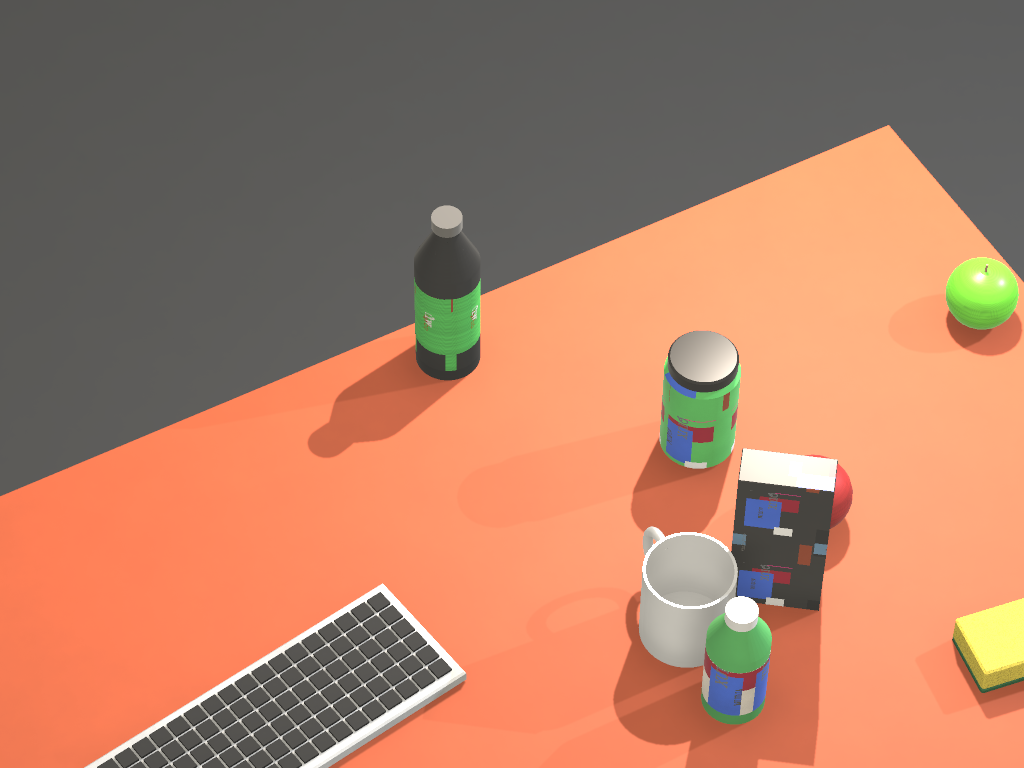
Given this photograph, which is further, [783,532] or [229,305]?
[229,305]

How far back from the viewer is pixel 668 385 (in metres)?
3.31

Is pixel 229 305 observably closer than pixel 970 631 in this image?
No

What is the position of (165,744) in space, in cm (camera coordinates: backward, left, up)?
(-315.7, 31.6, -32.9)

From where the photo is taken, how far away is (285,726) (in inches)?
124.69

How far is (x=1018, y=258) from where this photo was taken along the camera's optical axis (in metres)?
4.46

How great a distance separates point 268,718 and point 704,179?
61.30 inches

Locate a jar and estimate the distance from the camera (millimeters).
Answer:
(700, 399), 3291 millimeters

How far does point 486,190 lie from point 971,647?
4.849 ft

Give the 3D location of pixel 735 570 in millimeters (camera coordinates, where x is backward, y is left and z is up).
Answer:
(-3188, -206, -172)

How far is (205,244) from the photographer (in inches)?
175.61

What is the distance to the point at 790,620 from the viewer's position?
326.8cm

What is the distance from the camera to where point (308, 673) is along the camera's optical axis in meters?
3.20

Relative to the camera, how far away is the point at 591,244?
4.47 meters

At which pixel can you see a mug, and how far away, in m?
(683, 593), 3.281 m

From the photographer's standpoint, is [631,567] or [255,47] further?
[255,47]

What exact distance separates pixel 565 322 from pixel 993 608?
1.794 feet

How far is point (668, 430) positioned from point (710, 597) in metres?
0.18

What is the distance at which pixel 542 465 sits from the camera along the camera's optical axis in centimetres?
338.2
